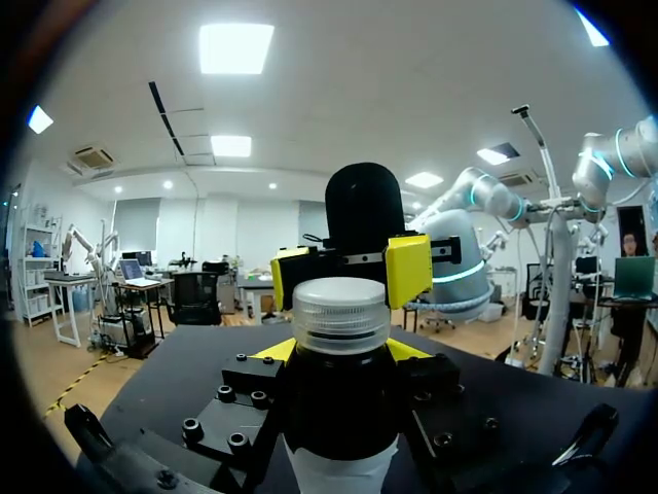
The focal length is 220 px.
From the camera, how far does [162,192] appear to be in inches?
123.62

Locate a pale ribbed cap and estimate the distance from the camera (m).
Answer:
(341, 314), 0.079 m

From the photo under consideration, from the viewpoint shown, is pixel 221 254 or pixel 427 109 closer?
pixel 427 109

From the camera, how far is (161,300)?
2946mm

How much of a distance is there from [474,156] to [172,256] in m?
5.607

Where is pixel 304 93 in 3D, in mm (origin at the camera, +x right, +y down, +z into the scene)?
(-279, -1424, 1542)

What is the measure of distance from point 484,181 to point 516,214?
233mm

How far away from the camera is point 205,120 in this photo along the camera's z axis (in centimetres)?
165.4

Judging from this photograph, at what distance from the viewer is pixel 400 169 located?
3197 mm

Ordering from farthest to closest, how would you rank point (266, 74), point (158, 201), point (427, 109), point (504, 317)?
point (158, 201)
point (504, 317)
point (427, 109)
point (266, 74)

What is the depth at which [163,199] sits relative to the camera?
3.403 metres

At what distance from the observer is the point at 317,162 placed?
300.2 cm

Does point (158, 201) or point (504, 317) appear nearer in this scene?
point (504, 317)

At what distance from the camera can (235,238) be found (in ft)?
12.913

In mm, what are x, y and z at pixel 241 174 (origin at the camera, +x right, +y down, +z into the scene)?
(-1479, -1227, 3005)

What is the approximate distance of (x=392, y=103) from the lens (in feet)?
5.517

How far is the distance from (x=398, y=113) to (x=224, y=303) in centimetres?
372.7

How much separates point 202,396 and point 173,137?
2.745 meters
